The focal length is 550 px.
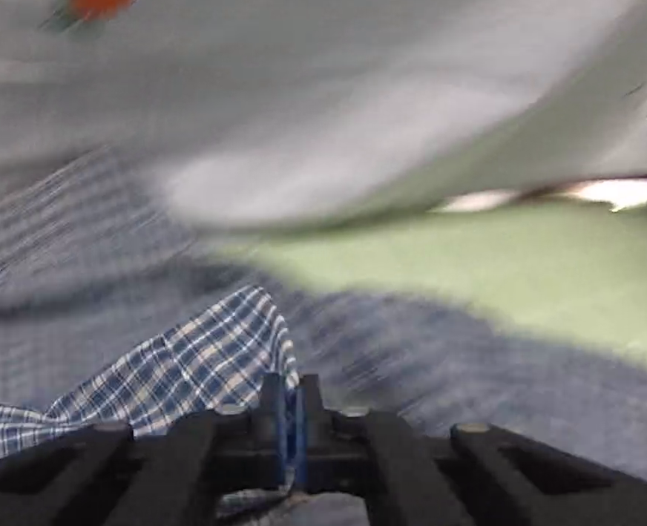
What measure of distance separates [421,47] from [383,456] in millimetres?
319

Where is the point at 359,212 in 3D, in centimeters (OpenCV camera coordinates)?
(2.5, -3.5, 38.1)

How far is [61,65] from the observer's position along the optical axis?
0.290 m

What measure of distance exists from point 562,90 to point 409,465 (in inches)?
15.28

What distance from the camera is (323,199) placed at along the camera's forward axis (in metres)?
0.369

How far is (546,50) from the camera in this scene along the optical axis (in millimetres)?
358

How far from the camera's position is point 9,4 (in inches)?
9.96

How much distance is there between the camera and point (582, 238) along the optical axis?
0.388 meters

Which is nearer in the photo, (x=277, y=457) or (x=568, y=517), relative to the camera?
(x=568, y=517)

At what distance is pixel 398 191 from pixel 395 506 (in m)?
0.333

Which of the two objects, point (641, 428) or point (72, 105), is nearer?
point (641, 428)

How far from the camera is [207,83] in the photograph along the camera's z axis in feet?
1.080

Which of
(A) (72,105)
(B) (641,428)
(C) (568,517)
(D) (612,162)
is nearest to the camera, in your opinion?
(C) (568,517)

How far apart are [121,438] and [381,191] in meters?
0.315

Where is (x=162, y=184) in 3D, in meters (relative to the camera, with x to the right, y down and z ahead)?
(-0.103, -0.050, 0.342)

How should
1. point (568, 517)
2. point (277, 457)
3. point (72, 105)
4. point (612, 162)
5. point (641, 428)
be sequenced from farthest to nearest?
point (612, 162), point (72, 105), point (641, 428), point (277, 457), point (568, 517)

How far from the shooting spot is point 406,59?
0.347 metres

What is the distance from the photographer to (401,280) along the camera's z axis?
1.075 feet

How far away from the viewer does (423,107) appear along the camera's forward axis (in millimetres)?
360

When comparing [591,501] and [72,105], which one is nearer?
[591,501]

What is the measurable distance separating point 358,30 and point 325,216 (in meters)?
0.126

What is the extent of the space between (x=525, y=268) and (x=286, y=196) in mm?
165

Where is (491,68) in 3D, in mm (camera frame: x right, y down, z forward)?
(118, -134, 357)
